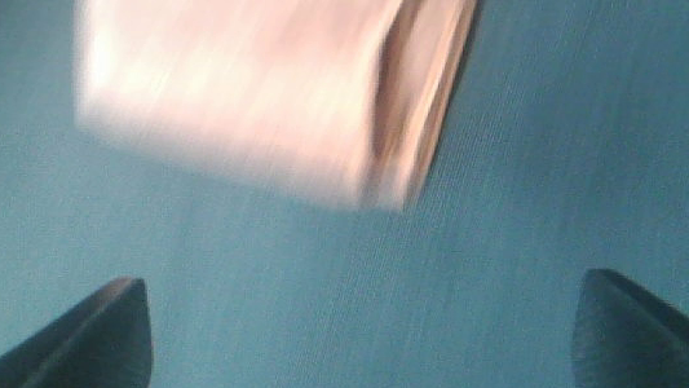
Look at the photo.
1. how far to the towel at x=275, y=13 from the fingertips
about 0.194 metres
